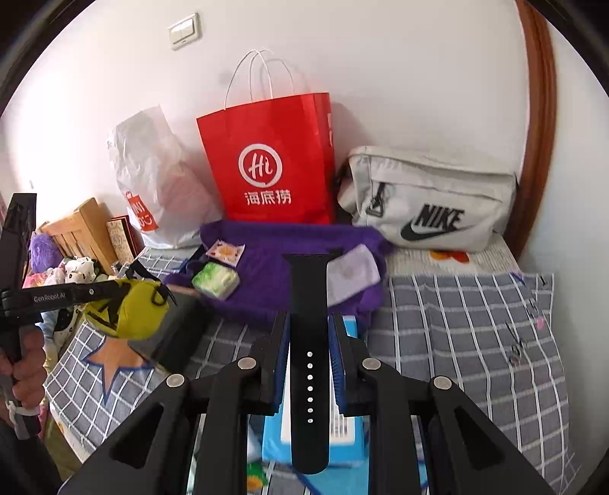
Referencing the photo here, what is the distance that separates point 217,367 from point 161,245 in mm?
367

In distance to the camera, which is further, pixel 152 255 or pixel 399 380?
pixel 152 255

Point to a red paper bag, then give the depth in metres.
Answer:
(270, 164), 0.384 metres

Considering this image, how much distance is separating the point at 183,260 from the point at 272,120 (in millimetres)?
338

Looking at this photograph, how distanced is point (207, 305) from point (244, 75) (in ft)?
1.520

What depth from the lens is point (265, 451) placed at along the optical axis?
0.150 meters

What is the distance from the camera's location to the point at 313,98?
301 millimetres

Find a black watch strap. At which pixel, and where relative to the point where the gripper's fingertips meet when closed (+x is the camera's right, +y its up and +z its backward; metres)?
[308, 305], offset (-0.001, 0.014, 0.013)

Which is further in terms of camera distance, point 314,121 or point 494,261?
point 494,261

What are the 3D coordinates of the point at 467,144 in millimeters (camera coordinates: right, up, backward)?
(345, 251, -380)

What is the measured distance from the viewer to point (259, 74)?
1.212 ft

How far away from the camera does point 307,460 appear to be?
0.090 meters

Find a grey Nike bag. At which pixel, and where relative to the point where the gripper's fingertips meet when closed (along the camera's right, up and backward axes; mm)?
(430,198), offset (202, 138, -218)

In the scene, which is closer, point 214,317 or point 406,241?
point 214,317

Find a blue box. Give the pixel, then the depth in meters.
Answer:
[350,438], 0.154 meters

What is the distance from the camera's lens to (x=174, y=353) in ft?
0.828

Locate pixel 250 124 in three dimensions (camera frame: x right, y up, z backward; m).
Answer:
(-0.099, 0.227, -0.341)

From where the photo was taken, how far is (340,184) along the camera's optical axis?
0.455 meters

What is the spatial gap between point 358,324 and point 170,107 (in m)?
0.637

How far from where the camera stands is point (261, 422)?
215 millimetres

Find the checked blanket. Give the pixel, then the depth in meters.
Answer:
(476,343), 0.249 meters

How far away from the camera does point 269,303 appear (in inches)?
13.61
